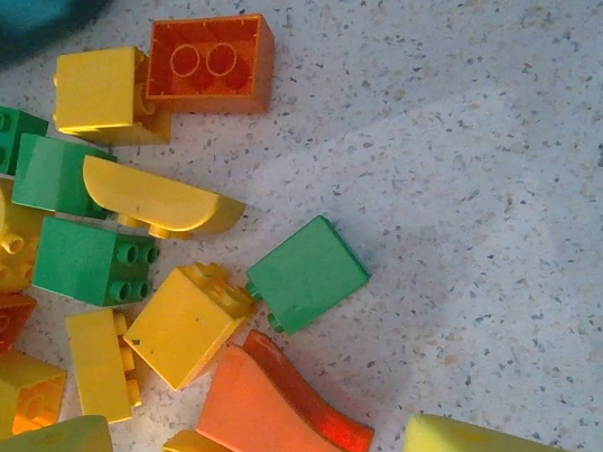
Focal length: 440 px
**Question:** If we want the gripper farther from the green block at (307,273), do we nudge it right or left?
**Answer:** left

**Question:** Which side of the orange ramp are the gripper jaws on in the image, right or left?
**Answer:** left

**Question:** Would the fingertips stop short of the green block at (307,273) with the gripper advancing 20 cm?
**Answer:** no

